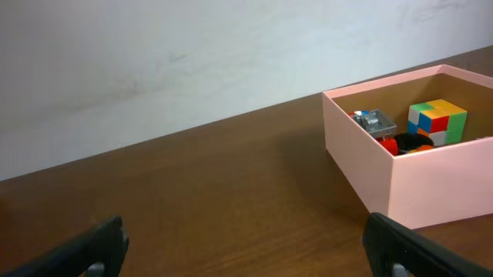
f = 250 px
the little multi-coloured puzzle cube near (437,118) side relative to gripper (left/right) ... right
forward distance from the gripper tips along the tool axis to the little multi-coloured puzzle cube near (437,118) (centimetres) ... 25.5
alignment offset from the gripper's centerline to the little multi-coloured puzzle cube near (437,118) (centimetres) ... right by 26.6, down by 5.4
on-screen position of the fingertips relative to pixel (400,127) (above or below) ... below
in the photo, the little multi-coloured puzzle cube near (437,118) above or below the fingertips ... above
